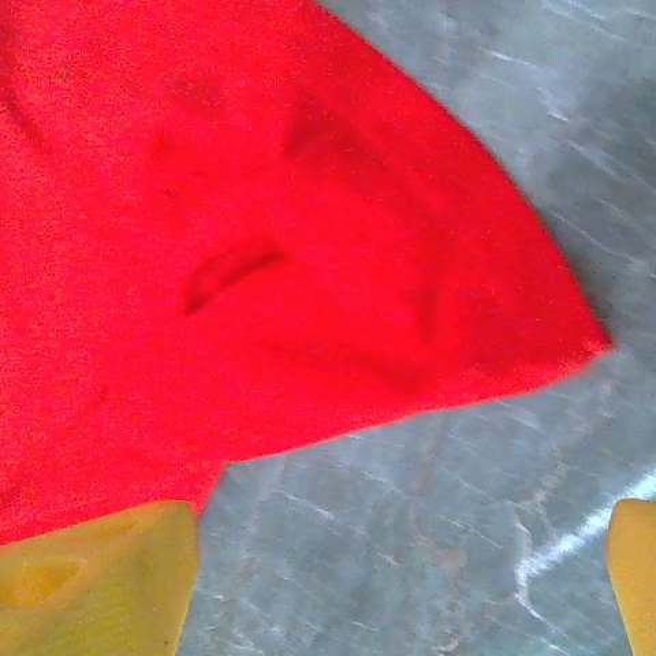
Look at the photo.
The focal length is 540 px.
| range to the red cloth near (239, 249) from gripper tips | 11 cm |
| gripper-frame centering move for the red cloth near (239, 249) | 5 cm left, 2 cm up |
